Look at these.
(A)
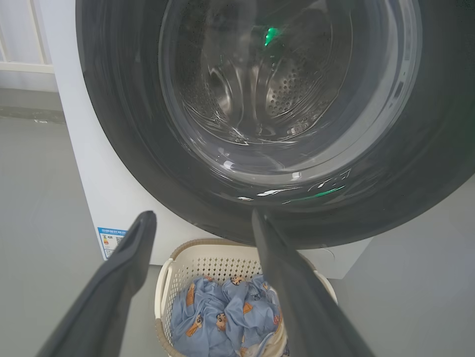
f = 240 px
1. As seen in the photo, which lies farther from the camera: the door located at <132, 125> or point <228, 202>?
point <228, 202>
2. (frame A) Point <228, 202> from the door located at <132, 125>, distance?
19.4 centimetres
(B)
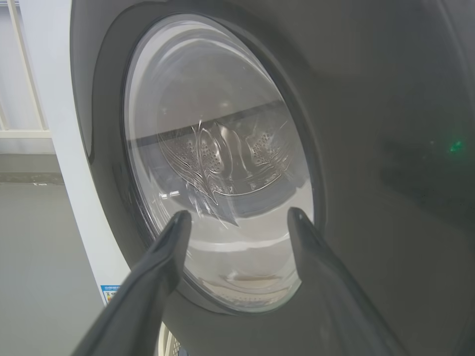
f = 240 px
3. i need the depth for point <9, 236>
83.4 centimetres
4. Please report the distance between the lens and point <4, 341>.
52.0 centimetres
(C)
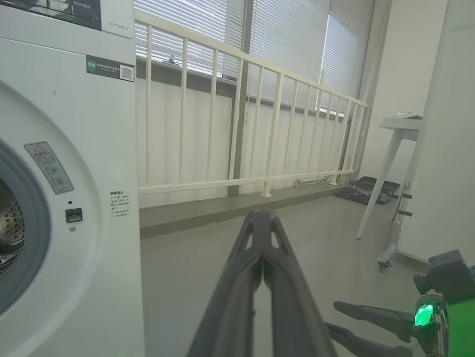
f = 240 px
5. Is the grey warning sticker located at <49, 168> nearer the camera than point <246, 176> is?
yes
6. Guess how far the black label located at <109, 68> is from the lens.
37.2 centimetres
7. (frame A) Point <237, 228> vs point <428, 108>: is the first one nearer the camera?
no
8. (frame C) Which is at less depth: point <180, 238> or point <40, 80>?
point <40, 80>
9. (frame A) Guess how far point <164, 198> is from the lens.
39.6 centimetres
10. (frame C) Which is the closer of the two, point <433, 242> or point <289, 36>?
point <433, 242>
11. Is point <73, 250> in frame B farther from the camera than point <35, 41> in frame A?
no
